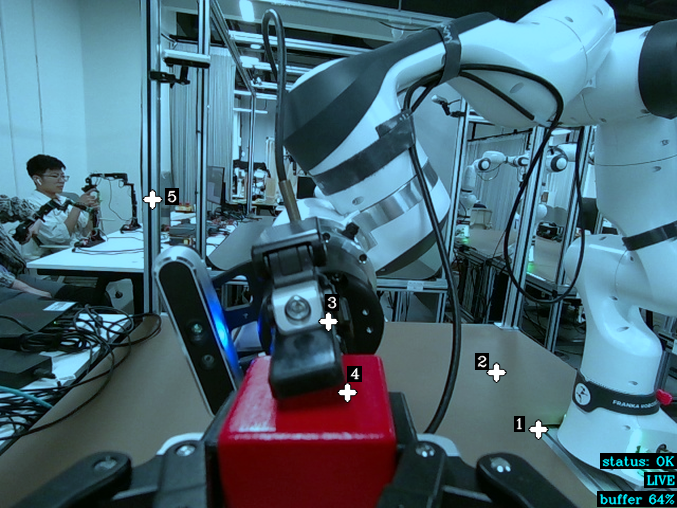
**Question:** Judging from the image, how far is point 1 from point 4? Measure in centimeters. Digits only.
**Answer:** 84.0

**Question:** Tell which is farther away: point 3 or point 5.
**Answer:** point 5

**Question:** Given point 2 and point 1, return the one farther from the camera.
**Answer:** point 2

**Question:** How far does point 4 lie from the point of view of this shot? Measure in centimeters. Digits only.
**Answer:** 13.7

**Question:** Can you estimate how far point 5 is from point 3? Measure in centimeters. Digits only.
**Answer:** 118.6

